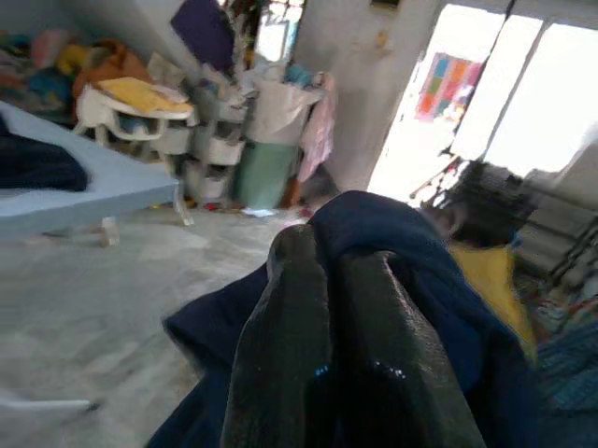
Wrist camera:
- What is the depth separation between the spot at <234, 393> and the spot at <143, 193>, the farther of the two?
A. 143.8 cm
B. 71.7 cm
- B
- Looking at this photo, is the spot at <72, 178> or the spot at <447, 320> farther from where the picture was taken?
A. the spot at <447, 320>
B. the spot at <72, 178>
- B
- In three-dimensional space, how far apart are the spot at <143, 193> and the spot at <234, 393>?
A. 30.4 cm
B. 49.0 cm
C. 78.9 cm
D. 18.9 cm
- C
